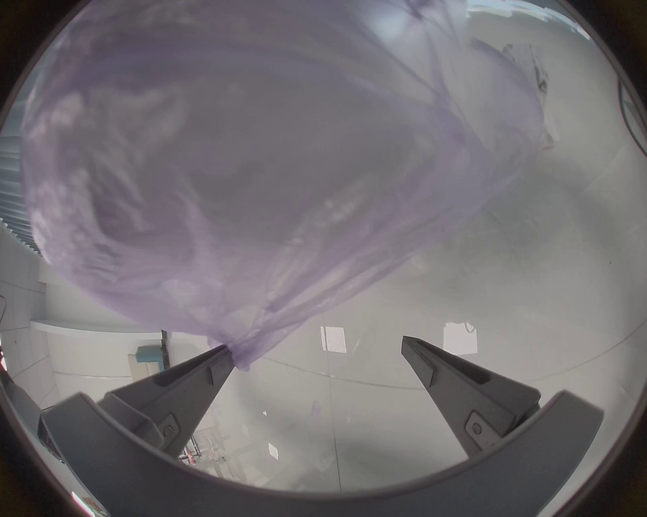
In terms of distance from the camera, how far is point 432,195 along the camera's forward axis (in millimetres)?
161

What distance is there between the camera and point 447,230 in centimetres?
16.4

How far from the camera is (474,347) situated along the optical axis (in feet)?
0.449

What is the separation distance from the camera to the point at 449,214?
0.519 ft

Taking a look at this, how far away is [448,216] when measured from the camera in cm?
15.9

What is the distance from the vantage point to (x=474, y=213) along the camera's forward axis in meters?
0.147

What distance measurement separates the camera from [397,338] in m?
0.196

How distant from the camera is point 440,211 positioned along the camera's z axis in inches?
6.38

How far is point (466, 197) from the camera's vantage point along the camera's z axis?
146 millimetres
